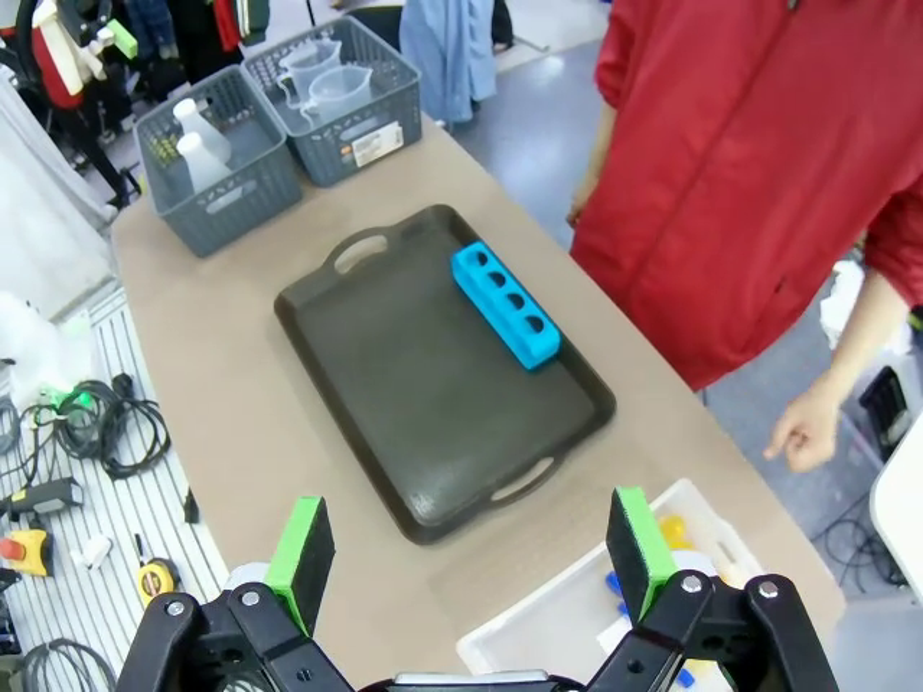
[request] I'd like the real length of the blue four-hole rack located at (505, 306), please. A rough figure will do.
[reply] 18cm
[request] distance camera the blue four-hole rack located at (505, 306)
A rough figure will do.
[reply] 63cm
